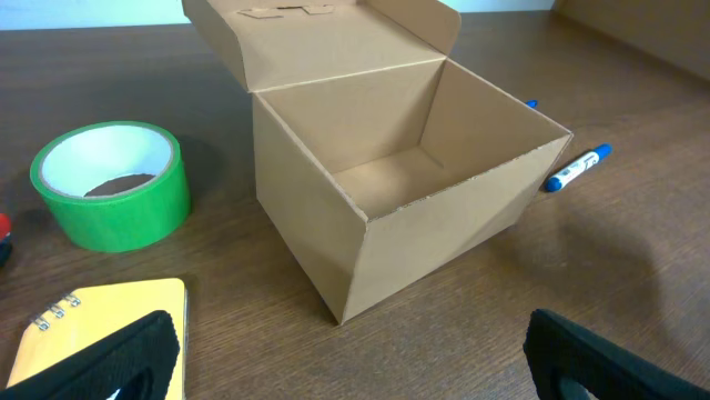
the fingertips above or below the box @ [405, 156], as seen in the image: below
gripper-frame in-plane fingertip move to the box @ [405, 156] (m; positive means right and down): [+0.05, +0.05]
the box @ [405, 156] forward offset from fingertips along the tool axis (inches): 11
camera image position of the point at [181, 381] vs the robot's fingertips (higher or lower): lower
